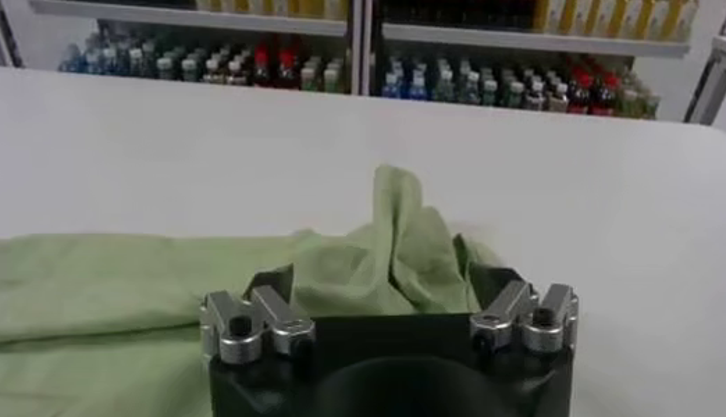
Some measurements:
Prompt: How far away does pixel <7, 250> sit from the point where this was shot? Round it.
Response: About 30 centimeters from the camera.

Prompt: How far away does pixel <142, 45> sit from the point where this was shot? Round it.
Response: About 142 centimeters from the camera.

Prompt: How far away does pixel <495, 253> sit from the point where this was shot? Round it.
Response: About 32 centimeters from the camera.

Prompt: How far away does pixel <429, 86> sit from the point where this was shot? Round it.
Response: About 138 centimeters from the camera.

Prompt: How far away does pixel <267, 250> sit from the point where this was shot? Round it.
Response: About 30 centimeters from the camera.

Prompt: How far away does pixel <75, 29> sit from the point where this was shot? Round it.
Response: About 151 centimeters from the camera.

